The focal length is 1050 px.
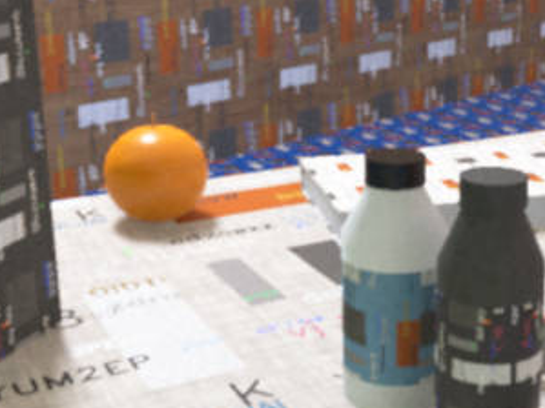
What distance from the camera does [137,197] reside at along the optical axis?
0.763 metres

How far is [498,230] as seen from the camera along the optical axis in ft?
1.413

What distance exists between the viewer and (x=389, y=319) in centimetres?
48.9

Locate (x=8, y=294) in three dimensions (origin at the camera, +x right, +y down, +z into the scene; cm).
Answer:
(-14.0, 4.8, 57.9)

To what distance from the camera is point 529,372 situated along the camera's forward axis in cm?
44.6

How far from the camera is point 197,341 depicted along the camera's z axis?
59.3cm

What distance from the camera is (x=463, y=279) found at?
1.425 feet

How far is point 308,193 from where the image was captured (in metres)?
0.840

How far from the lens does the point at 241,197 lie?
84.8 cm

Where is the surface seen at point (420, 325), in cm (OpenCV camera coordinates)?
(7.0, 5.7, 49.1)

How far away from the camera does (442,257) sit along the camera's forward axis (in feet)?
1.468
